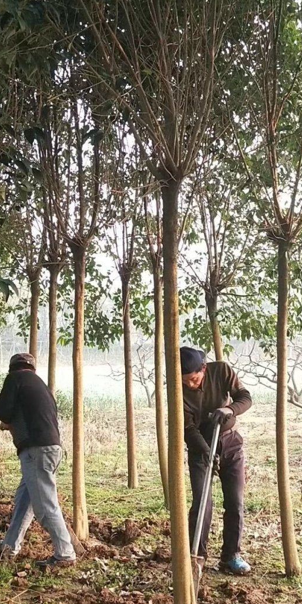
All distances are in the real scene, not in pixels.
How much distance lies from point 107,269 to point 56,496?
345 cm

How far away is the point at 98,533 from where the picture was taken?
19.8ft

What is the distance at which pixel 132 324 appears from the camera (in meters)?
8.63

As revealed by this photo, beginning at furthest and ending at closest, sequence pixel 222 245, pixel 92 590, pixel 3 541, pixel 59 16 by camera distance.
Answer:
pixel 222 245
pixel 3 541
pixel 92 590
pixel 59 16

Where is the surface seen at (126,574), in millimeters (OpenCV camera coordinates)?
(-197, 2126, 4828)

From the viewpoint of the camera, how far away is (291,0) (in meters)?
4.50

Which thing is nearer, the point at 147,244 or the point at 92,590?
the point at 92,590

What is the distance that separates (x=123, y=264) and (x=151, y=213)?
0.84 metres

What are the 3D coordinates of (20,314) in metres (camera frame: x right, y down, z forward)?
(-1.84, 0.17, 8.57)

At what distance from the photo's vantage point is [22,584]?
15.3 feet

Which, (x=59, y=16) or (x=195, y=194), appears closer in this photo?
(x=59, y=16)

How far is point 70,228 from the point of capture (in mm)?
5376

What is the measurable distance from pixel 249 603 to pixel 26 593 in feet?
5.41

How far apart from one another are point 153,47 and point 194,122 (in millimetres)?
548

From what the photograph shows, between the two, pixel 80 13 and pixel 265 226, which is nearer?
pixel 80 13

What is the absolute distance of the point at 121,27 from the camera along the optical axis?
12.8 ft

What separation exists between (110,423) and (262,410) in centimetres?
468

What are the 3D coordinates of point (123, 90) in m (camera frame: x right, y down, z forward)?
(-0.20, -1.55, 4.41)

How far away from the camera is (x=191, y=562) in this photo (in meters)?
3.96

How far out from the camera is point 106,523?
6280mm

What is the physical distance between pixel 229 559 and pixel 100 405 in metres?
13.8

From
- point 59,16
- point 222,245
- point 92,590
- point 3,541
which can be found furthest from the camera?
point 222,245

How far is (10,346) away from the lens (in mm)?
37890
